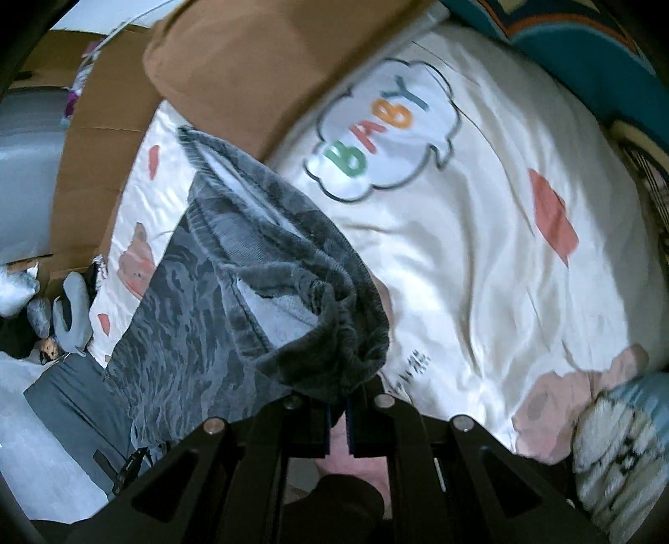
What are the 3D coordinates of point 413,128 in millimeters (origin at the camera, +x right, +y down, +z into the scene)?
(72, -144, 198)

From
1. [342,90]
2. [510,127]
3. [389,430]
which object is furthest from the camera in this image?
[342,90]

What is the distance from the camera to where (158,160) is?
365 mm

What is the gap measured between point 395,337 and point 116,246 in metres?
0.720

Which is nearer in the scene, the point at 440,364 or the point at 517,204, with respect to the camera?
the point at 517,204

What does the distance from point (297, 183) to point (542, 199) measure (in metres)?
0.238

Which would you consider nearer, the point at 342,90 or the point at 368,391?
the point at 368,391

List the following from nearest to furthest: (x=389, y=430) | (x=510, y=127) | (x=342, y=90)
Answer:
(x=389, y=430), (x=510, y=127), (x=342, y=90)

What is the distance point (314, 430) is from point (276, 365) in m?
0.027

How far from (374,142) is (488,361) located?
23.3 centimetres

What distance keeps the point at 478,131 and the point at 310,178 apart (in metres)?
0.170

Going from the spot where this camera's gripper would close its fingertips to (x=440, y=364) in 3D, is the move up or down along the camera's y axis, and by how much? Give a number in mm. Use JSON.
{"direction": "down", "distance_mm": 39}

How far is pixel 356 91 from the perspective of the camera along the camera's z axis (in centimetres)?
20.6

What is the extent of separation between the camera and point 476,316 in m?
0.202

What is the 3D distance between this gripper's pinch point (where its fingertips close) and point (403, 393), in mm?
152

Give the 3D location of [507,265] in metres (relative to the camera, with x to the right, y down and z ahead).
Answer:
(0.148, -0.017, 0.186)

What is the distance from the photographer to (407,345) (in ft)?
0.758

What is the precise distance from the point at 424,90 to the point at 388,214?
0.442ft

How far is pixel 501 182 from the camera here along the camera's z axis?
0.575 feet

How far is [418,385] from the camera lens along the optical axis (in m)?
0.234

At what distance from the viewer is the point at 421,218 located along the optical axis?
20.7 cm

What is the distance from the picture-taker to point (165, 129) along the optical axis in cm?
34.3

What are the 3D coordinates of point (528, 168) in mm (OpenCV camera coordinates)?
(170, -103, 163)

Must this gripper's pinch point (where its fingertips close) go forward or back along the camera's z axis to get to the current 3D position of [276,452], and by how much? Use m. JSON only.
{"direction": "back", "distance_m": 0.072}

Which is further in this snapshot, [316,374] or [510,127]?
[510,127]

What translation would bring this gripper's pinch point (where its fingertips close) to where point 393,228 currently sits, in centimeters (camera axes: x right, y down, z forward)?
(5.0, -8.5, 8.9)

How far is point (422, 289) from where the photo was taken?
0.709ft
